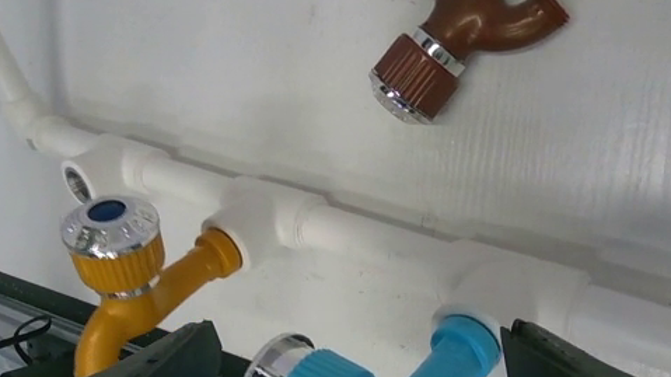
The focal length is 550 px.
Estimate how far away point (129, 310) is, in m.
0.244
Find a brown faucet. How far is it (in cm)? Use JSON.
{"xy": [471, 21], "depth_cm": 24.3}
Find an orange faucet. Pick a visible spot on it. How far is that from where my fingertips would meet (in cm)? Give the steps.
Where the fingertips would meet: pixel (360, 332), depth ≈ 14.9 cm
Orange faucet: pixel (109, 236), depth ≈ 22.1 cm
Forward = object depth - fingertip depth = 22.1 - 14.9 = 7.2 cm
Right of the fingertips ≈ -10.3 cm
Down from the fingertips ≈ -3.1 cm
Total distance = sqrt(forward^2 + right^2 + down^2) = sqrt(7.2^2 + (-10.3)^2 + (-3.1)^2) = 12.9 cm
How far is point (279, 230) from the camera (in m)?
0.310
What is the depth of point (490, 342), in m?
0.217
